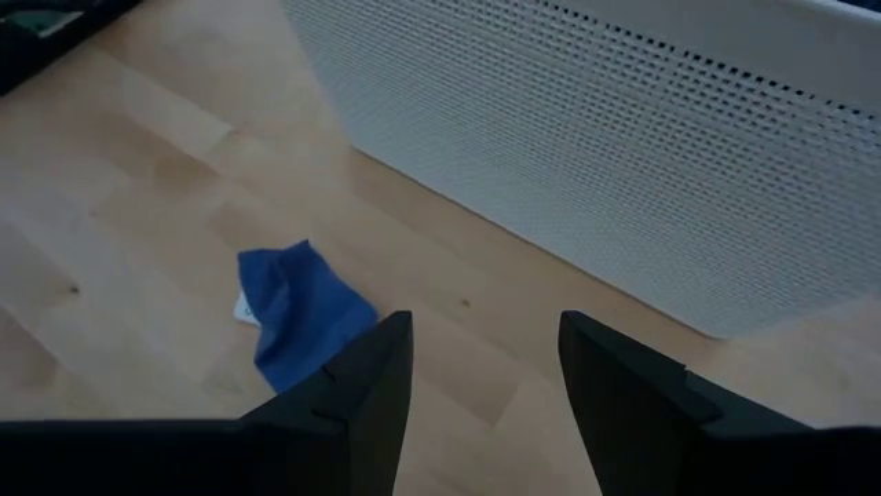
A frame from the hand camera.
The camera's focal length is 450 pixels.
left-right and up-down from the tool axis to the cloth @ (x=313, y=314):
left by 9.8 cm; down by 8.9 cm
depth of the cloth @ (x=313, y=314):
29.8 cm
